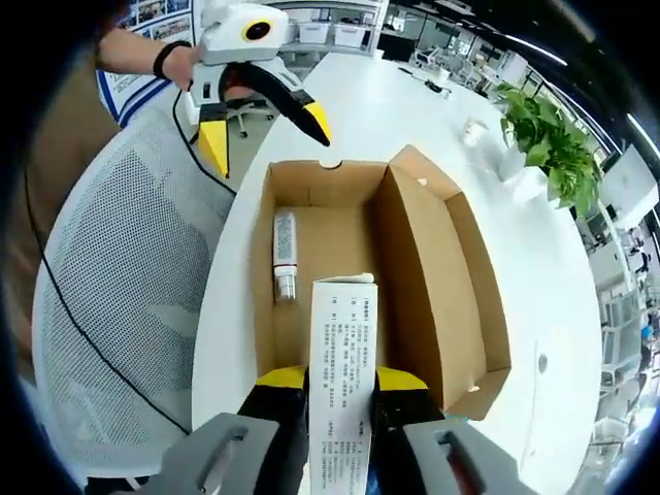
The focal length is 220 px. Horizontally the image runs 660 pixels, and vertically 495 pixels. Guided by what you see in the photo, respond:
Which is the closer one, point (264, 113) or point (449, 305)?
point (449, 305)

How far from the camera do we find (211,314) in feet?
0.777

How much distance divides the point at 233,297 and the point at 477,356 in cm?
32.3

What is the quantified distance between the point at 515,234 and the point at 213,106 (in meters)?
0.561

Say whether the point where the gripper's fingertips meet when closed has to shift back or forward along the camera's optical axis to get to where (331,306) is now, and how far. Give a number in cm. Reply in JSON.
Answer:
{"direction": "back", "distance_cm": 4.1}

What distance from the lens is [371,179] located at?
0.276 metres

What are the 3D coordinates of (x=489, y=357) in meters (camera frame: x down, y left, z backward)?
(0.131, -0.214, -0.241)

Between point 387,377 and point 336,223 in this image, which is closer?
point 387,377

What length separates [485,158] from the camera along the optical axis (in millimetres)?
485

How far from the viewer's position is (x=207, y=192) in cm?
26.6

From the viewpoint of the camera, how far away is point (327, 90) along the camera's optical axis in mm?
519

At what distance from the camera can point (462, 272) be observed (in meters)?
0.274

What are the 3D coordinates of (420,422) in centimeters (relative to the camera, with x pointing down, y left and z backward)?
(5.3, -2.7, -5.6)

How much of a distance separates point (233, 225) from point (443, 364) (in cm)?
31.7

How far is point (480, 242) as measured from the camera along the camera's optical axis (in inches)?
11.36

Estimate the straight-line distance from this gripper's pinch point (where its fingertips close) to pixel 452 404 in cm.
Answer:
12.6

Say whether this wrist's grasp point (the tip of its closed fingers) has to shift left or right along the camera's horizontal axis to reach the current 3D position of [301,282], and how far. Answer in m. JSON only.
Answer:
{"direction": "left", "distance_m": 0.059}

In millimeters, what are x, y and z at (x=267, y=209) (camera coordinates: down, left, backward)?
(-67, 87, -243)

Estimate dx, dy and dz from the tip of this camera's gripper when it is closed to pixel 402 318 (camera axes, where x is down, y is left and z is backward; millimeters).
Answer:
(4, -60, -110)

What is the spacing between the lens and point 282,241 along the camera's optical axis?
257 millimetres

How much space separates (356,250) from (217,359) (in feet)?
0.755

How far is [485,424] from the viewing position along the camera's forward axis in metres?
0.213

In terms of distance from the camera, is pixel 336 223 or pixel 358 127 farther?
pixel 358 127

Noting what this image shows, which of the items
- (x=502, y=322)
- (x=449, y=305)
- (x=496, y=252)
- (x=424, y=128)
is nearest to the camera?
(x=449, y=305)

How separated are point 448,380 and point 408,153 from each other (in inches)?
10.49

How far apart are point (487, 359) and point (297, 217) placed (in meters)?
0.344

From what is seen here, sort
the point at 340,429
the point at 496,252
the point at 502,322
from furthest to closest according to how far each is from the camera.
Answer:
the point at 496,252, the point at 502,322, the point at 340,429
